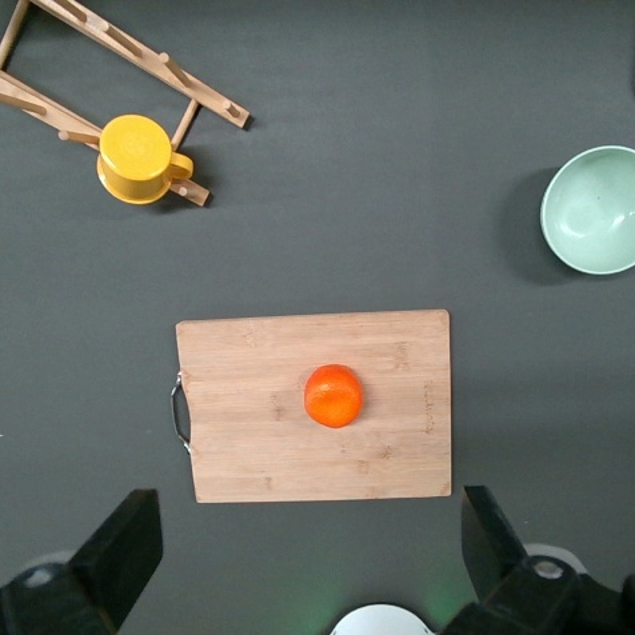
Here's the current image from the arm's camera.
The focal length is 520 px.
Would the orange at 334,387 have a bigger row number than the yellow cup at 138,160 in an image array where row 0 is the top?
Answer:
yes
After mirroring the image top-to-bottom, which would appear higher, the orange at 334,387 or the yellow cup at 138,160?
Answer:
the orange
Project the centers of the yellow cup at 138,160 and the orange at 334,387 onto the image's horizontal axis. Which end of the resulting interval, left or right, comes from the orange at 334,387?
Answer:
right
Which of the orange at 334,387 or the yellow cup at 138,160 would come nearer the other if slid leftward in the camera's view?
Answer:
the orange
